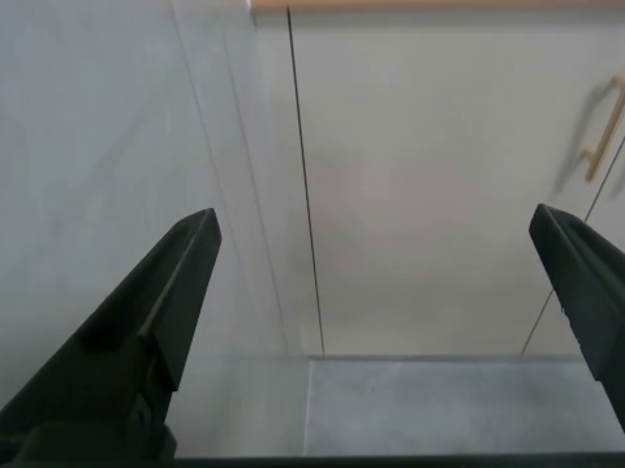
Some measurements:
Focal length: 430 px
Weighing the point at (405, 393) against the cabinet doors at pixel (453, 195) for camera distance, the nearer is the cabinet doors at pixel (453, 195).
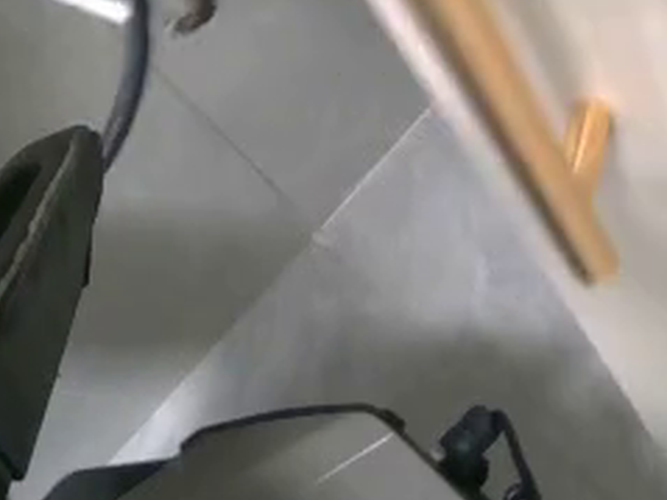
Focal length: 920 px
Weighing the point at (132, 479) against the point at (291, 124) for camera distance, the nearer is the point at (132, 479).
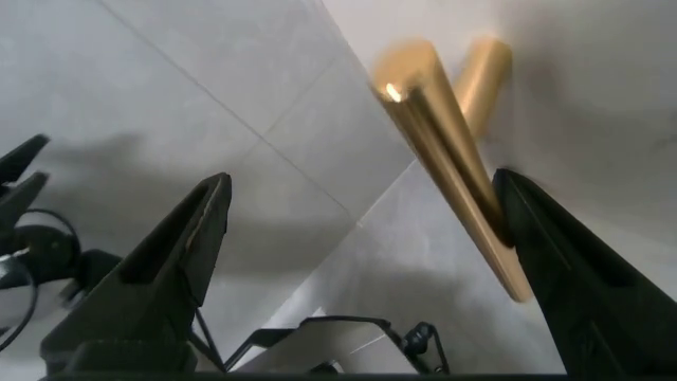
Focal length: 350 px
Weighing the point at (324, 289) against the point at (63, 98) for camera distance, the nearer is the point at (63, 98).
